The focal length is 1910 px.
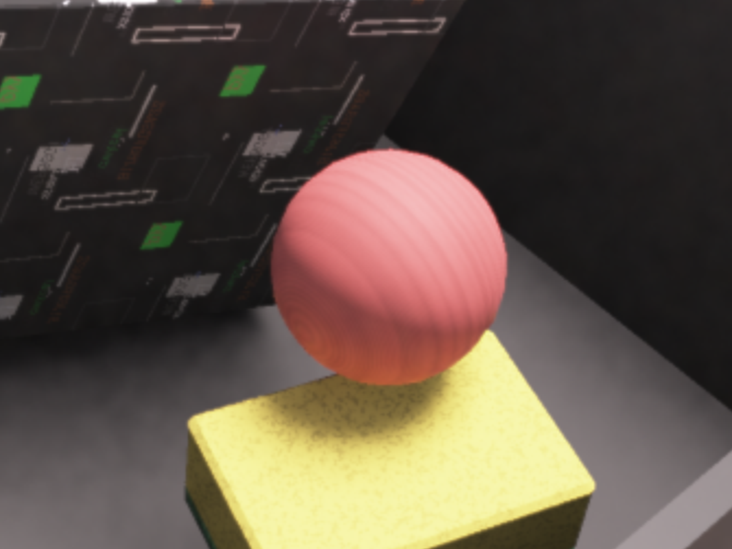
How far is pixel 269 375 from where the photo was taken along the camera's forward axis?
70.7 cm

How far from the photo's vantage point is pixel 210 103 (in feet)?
1.956

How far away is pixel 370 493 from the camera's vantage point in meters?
0.532

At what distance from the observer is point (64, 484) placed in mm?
648

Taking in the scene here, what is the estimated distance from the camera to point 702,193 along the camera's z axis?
0.721m

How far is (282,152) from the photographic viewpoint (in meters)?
0.636
